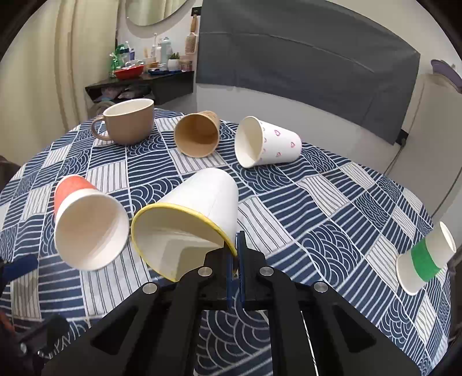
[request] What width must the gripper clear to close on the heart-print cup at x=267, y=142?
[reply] 2.4 in
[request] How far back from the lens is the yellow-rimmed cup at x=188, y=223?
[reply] 5.6 in
